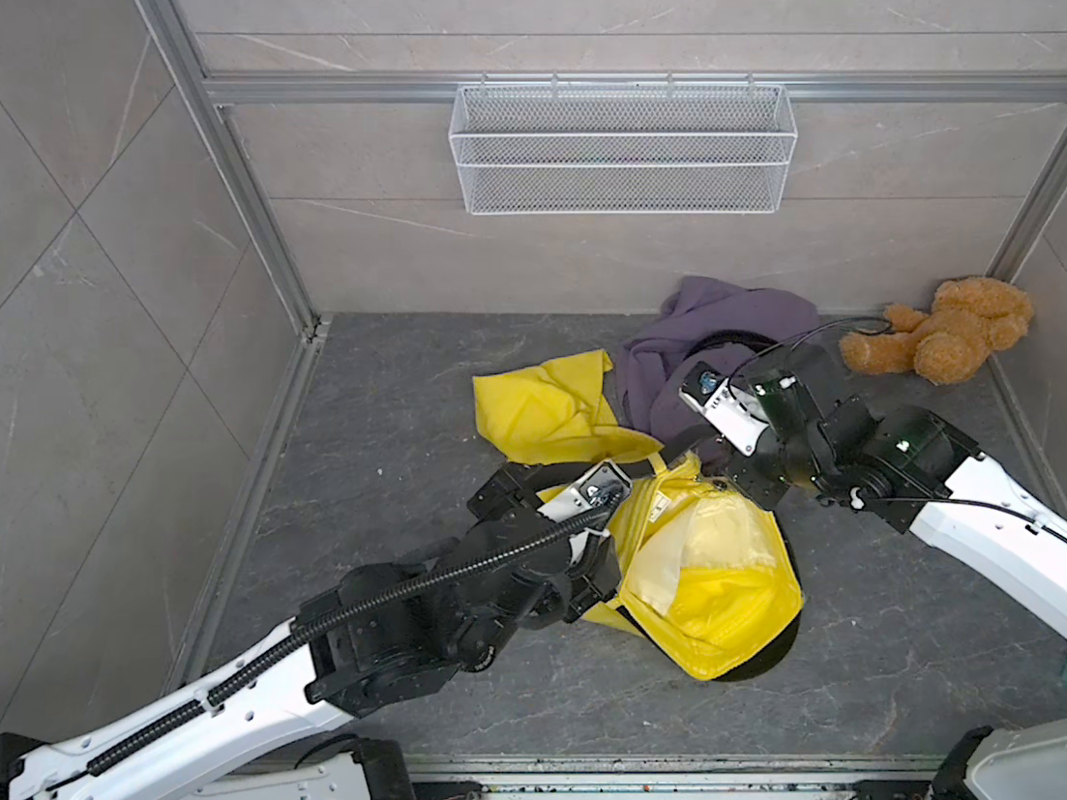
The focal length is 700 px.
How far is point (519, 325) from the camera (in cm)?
121.9
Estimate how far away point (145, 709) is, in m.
0.431
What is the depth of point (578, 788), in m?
0.785
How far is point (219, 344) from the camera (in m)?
1.004
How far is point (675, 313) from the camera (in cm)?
119.4
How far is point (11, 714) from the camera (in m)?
0.662
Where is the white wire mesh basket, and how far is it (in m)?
(507, 159), 0.954 m
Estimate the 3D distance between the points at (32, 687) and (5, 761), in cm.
34.7
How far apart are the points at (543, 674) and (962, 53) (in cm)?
95.1
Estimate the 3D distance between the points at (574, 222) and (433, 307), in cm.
31.4
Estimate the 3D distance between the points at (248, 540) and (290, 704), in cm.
65.0
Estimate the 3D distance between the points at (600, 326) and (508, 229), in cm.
22.7
